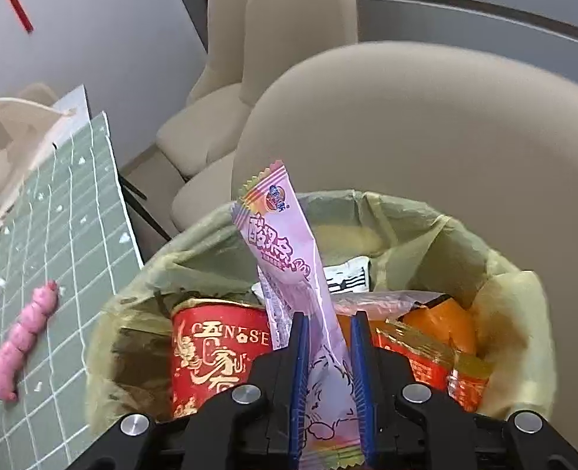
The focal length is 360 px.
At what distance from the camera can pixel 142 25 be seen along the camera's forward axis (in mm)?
1719

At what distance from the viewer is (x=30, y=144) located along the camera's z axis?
74.5cm

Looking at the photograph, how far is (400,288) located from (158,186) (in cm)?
185.7

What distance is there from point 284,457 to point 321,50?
74.3 centimetres

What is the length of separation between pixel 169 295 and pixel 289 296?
11.1 cm

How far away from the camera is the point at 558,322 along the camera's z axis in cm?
14.2

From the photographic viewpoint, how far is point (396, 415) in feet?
0.233

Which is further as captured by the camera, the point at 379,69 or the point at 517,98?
the point at 379,69

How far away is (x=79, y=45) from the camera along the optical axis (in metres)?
1.583

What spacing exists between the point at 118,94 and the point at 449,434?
7.459 ft

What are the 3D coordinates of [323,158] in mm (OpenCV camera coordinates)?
(22, -50, 235)

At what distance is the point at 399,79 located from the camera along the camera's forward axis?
184mm

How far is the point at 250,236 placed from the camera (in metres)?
0.139

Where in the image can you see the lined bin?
(515, 303)

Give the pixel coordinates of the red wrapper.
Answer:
(209,357)

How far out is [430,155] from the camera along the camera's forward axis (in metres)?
0.185

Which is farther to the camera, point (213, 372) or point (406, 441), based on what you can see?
point (213, 372)

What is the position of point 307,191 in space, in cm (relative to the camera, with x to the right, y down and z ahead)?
(1.3, -3.0, 25.1)

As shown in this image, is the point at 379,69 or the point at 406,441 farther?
the point at 379,69

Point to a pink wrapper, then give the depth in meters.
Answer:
(291, 262), 0.129 meters
